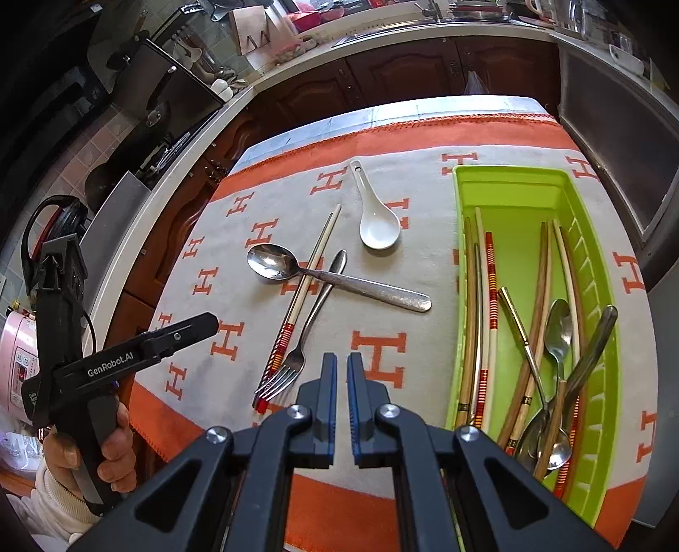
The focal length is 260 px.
### Measure the straight-line distance from the spot at 262,131 to the spot at 166,342. In inches, please.
35.5

### What is the distance between the camera and the spot at 350,179, in inches?
12.3

### Is the spot at 214,144 more remote from the camera than the spot at 166,342? (yes/no)
Yes.

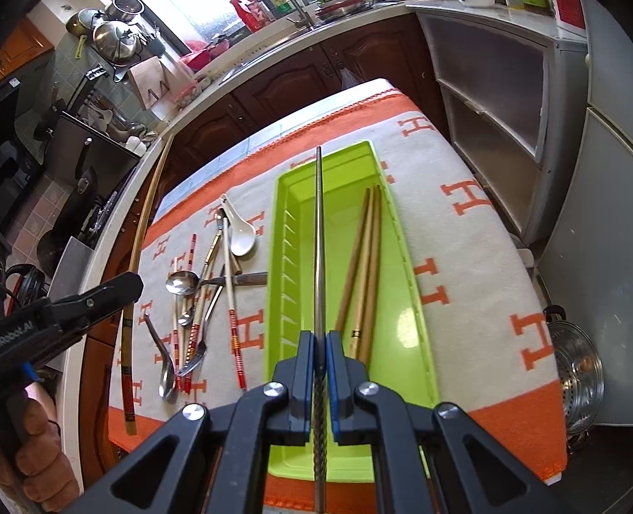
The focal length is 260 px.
### Measure the straight-line distance from the spot at 227,428 to the spot at 282,249. In inches, please.
7.7

### What is the distance between the camera and the spot at 282,249, in inches?
9.8

### Is the spot at 281,374 more remote from the camera than the spot at 227,428? (yes/no)
Yes.

